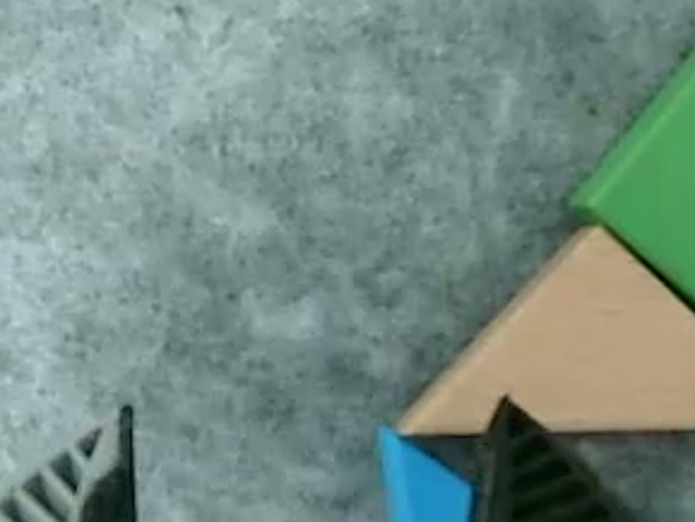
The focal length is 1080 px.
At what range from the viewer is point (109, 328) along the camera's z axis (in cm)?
13.5

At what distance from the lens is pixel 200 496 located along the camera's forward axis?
136mm

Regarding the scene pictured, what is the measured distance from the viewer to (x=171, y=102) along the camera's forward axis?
0.135m

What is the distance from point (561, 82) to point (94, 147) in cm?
5.8

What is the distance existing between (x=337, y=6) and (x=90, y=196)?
0.039 metres

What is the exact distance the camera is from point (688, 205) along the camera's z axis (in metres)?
0.130

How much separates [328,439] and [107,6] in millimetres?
61

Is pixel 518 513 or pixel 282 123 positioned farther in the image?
pixel 282 123

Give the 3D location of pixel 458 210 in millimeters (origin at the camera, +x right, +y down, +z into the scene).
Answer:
(14, -6, 137)

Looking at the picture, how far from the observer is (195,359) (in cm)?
13.6

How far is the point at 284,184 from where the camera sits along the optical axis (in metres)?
0.136

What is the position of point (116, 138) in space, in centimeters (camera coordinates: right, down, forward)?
(-2.9, -1.5, 13.4)

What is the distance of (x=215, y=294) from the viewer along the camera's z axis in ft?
0.445

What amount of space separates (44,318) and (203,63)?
3.8 centimetres

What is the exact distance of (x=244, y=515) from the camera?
0.448ft
